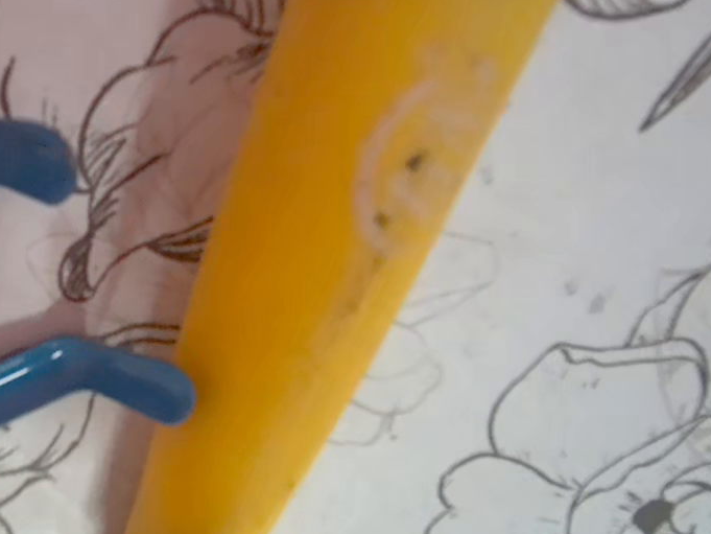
If I drew a straight line from the surface at (251, 376) to the surface at (183, 154), how long would it be? ~2.8 centimeters.
Depth reading at the surface at (183, 154)? ~9.2 centimeters.
How far is the surface at (421, 199) from me, looking through this camera? ~8.0 centimeters.
